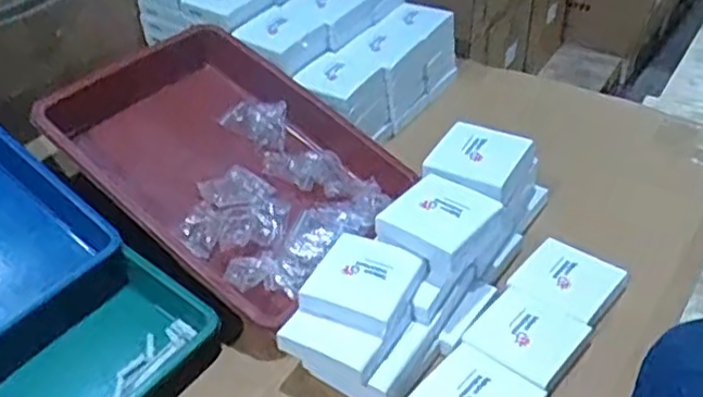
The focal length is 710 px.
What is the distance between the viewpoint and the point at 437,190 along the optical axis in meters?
0.660

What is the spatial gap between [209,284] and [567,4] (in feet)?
5.824

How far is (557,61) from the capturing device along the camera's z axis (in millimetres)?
2176

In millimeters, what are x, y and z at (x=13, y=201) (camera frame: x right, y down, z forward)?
(-335, 3, 696)

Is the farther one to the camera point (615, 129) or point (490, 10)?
point (490, 10)

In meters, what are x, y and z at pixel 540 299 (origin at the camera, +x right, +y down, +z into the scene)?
(0.177, 0.095, 0.662)

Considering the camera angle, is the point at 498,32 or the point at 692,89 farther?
the point at 692,89

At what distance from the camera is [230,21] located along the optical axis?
84.4 cm

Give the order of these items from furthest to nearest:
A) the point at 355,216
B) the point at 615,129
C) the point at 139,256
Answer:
the point at 615,129
the point at 355,216
the point at 139,256

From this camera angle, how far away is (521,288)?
0.674m

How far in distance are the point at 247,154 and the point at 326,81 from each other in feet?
0.427

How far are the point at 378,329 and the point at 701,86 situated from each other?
207.7 centimetres

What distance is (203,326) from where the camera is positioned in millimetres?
654

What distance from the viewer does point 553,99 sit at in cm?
100.3

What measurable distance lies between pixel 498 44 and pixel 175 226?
1.275 metres

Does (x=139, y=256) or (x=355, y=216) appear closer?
(x=139, y=256)

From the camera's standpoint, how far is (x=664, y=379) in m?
0.559

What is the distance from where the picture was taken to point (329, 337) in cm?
59.3

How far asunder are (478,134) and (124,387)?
0.419m

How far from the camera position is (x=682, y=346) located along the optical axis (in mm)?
572

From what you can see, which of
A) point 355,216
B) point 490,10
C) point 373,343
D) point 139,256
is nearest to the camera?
point 373,343

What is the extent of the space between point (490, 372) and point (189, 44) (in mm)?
508

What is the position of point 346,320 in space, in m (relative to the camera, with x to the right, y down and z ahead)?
(-0.005, 0.102, 0.593)
